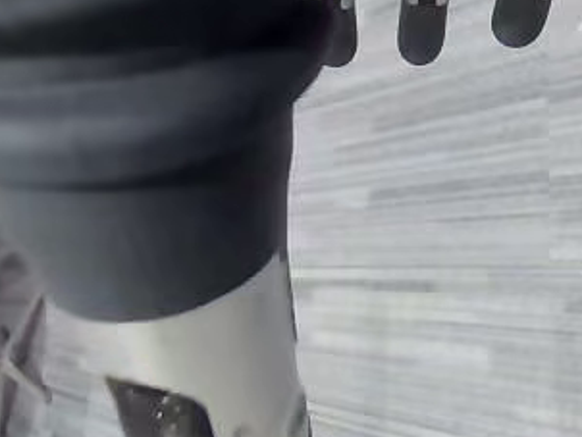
What's the distance from my viewpoint to the spot at pixel <105, 106>?
45 millimeters
Guess how far the spot at pixel <380, 151> is from the lens.
866 millimeters
So how far away from us is the spot at pixel <446, 407> in this picture?
731 millimeters
Guess how far the spot at pixel <453, 212> is from the lens.
755 millimeters
